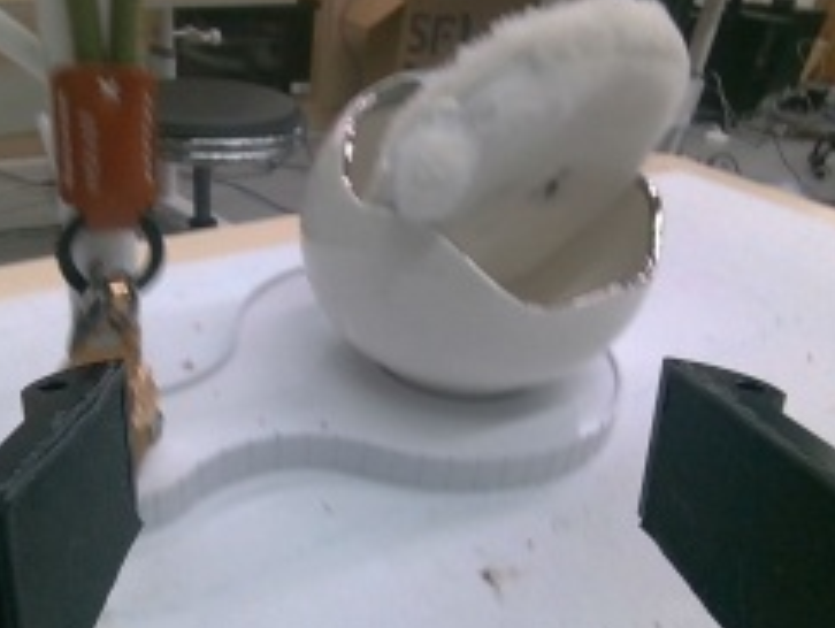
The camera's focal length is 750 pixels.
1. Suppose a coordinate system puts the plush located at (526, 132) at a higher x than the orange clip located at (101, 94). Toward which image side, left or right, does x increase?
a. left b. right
b
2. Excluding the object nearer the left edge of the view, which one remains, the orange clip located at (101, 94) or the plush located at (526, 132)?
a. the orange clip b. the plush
b
